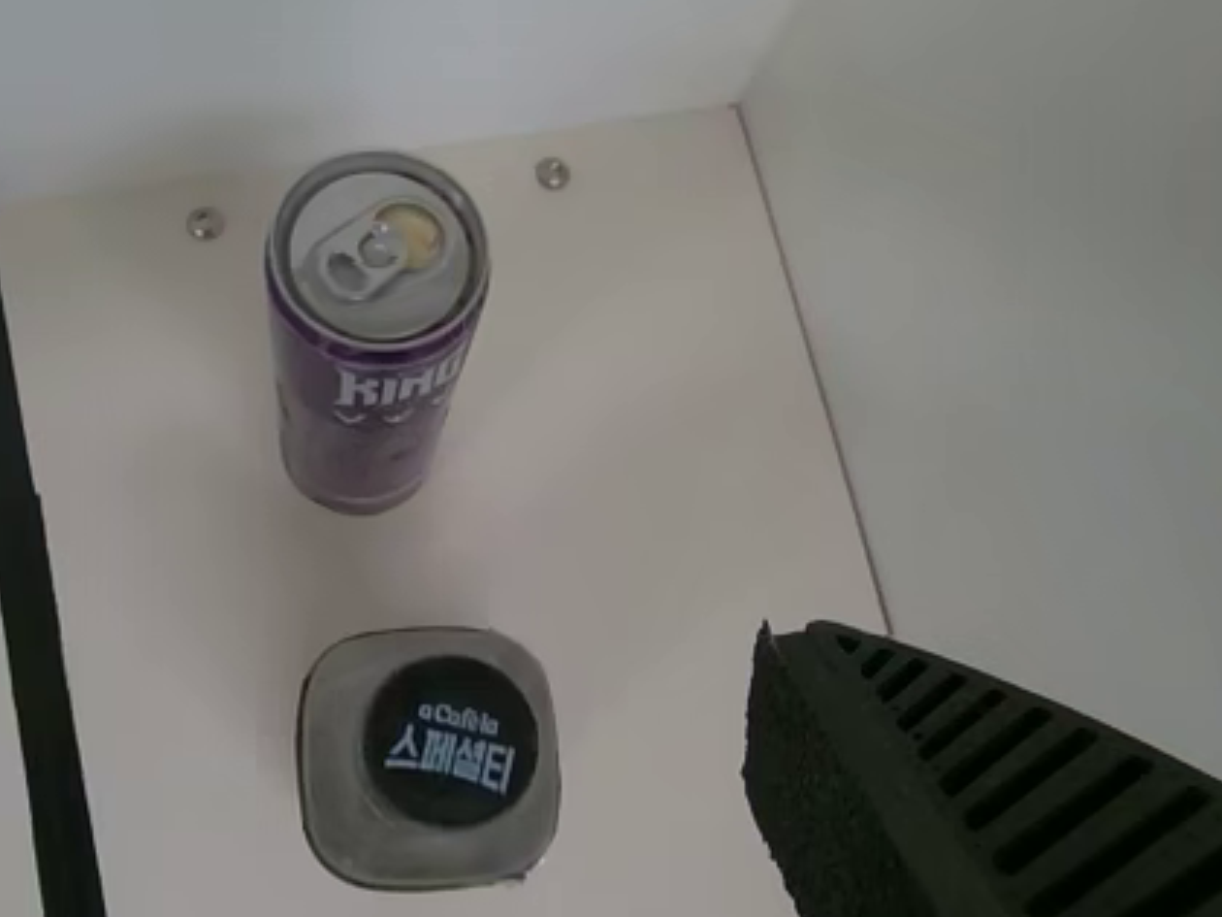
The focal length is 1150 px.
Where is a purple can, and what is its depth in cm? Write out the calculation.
Location: (379, 240)
Opposite edges: (272, 333), (472, 333)
Span in the image = 472 − 272 = 200 px
Real span ≈ 5.1 cm
Distance from the camera = focal length × real span / span in the image = 1150 × 5.1 / 200 = 29.3 cm
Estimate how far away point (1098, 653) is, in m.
0.332
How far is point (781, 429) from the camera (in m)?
0.447
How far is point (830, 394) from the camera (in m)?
0.448
